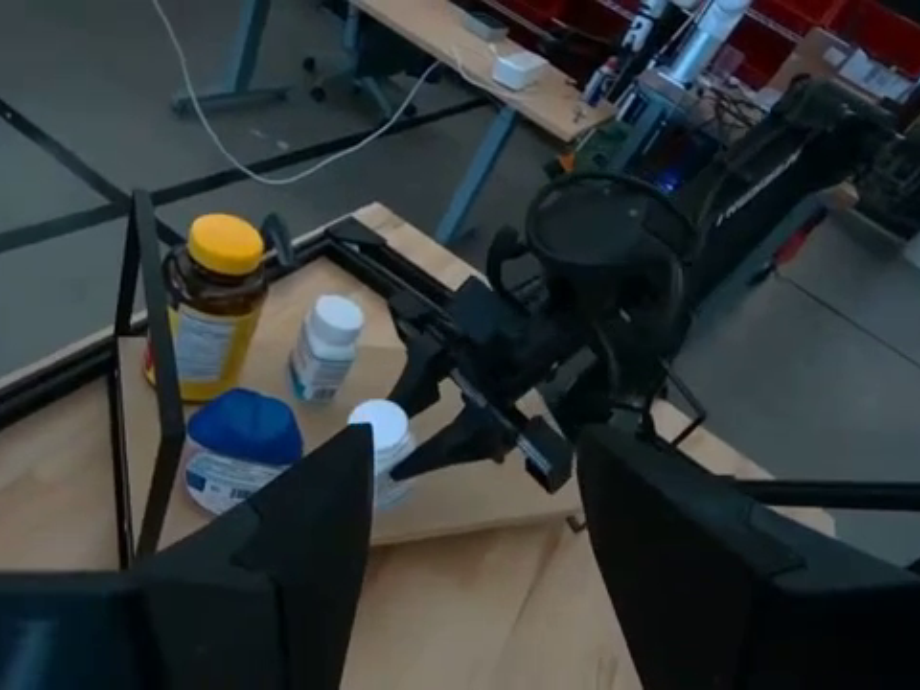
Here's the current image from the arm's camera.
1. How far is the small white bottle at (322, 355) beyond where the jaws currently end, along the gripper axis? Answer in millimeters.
351 millimeters
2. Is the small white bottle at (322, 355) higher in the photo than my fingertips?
Yes
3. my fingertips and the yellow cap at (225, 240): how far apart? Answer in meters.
0.34 meters
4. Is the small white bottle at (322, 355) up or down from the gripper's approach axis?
Down
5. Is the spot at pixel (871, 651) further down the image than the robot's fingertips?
Yes
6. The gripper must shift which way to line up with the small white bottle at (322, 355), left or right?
Left
